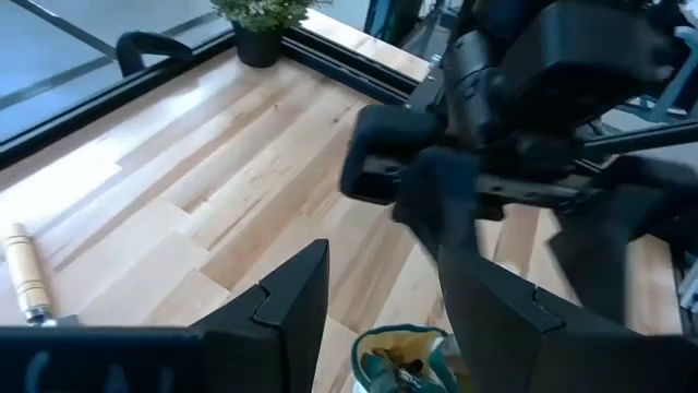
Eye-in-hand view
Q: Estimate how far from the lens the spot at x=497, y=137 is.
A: Approximately 178 mm.
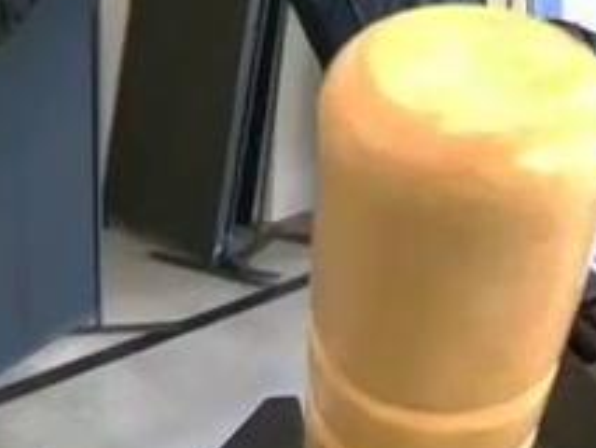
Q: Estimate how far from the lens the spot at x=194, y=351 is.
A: Approximately 2419 mm.
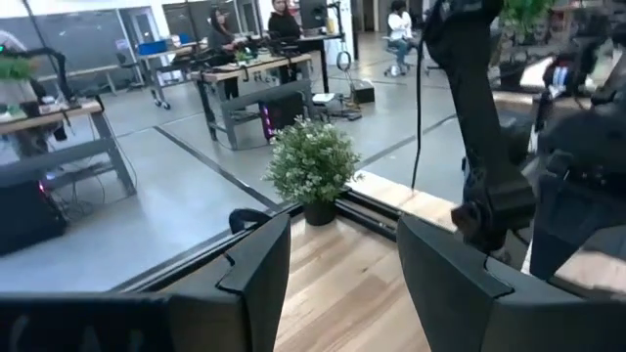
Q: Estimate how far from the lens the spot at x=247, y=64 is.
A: Approximately 3484 mm.
